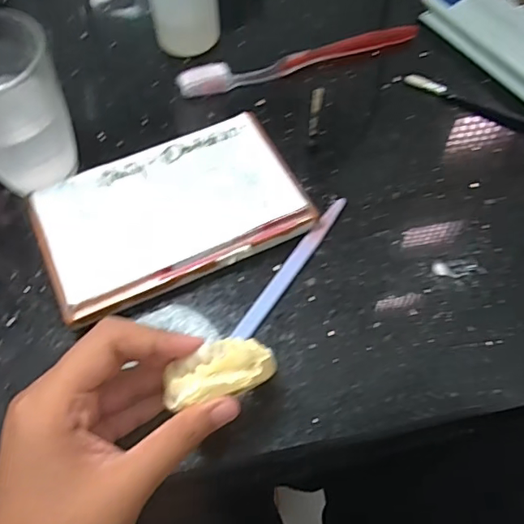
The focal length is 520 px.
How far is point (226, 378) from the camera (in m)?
0.227
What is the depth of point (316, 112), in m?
0.330
